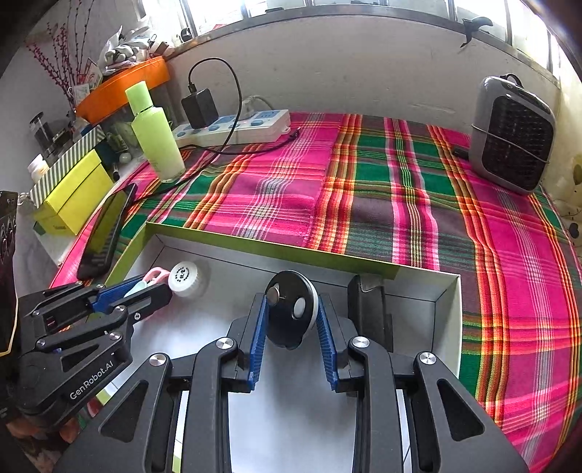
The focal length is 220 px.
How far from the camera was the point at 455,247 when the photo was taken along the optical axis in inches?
5.71

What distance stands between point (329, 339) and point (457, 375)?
0.216ft

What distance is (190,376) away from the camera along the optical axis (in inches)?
2.44

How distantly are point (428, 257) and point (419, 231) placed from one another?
23 mm

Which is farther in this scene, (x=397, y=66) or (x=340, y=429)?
(x=397, y=66)

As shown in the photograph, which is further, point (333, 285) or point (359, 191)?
point (359, 191)

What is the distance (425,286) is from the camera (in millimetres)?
113

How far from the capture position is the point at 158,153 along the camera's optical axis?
246mm

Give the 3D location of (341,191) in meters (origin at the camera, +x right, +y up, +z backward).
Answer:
(0.049, 0.050, -0.204)

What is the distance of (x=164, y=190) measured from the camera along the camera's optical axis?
267mm

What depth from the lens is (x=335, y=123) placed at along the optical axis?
30.9cm

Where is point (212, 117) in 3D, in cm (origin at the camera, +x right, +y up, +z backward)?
(-13.6, 22.3, -33.4)

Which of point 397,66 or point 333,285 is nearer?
point 333,285

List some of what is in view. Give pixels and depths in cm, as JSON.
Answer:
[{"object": "black clip", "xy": [370, 313], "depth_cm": 10.4}, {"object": "black disc", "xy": [290, 309], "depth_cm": 10.6}]

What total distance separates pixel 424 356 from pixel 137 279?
186 mm

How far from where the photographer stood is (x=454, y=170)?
0.205 meters

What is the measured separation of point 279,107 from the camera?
42.9 cm

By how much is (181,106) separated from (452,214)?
64.6 centimetres
